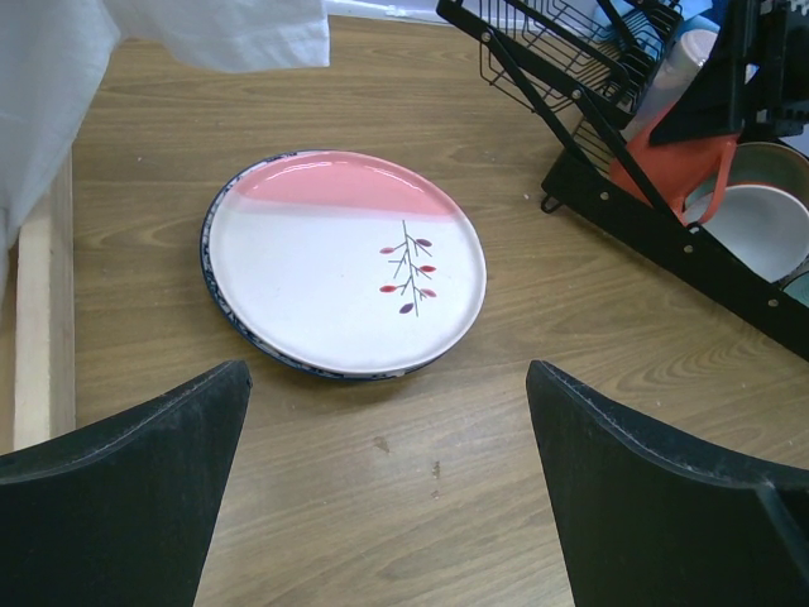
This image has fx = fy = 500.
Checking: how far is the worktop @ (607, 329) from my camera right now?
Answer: 472 millimetres.
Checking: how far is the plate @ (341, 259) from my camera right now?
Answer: 373 millimetres.
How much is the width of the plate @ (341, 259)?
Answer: I'd estimate 210 millimetres.
